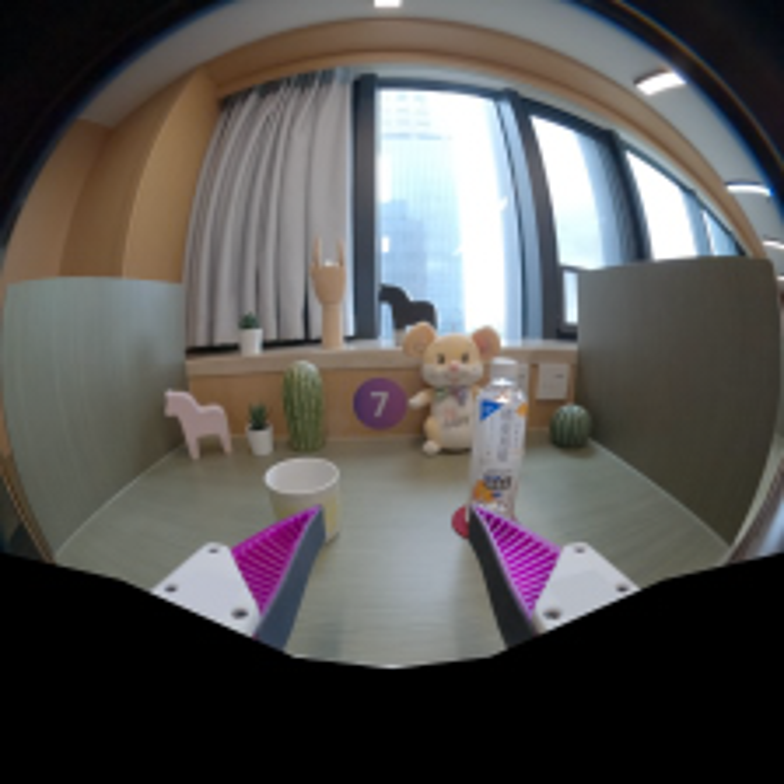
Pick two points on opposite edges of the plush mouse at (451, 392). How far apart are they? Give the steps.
Physical span ~ 21.9 cm
Endpoints: (451, 337), (451, 449)
Span in pixels = 449 - 337 = 112 px
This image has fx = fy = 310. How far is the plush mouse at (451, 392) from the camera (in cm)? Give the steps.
Depth = focal length * physical span / span in pixels = 310 * 21.9 / 112 = 60.6 cm
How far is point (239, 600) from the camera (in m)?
0.066
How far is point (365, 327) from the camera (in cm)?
113.6
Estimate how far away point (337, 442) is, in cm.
67.5
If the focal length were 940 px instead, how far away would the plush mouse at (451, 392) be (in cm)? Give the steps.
Depth = focal length * physical span / span in pixels = 940 * 21.9 / 112 = 183.8 cm
